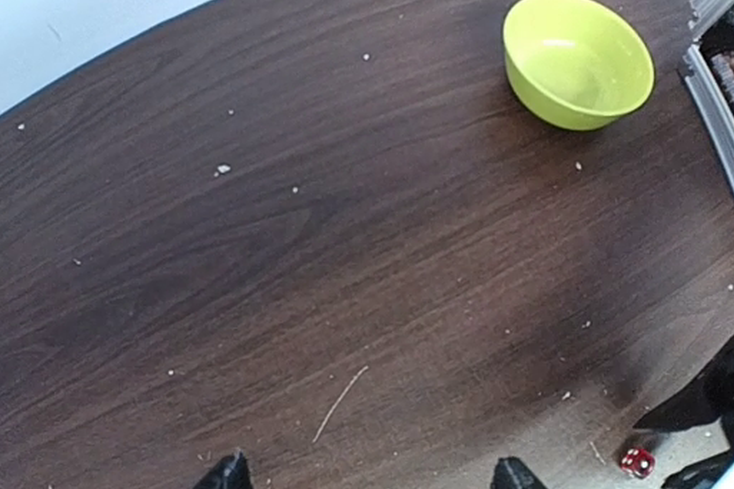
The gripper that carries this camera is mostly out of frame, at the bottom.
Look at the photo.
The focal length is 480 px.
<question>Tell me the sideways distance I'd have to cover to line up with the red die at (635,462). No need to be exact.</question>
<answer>Right 17 cm</answer>
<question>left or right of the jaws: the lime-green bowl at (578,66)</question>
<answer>Right</answer>
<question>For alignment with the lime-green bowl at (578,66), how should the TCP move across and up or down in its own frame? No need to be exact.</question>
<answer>Right 16 cm / up 7 cm</answer>
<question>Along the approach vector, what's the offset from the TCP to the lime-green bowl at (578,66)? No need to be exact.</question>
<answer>About 30 cm</answer>
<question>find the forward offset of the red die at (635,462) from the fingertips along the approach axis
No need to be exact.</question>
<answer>About 10 cm</answer>
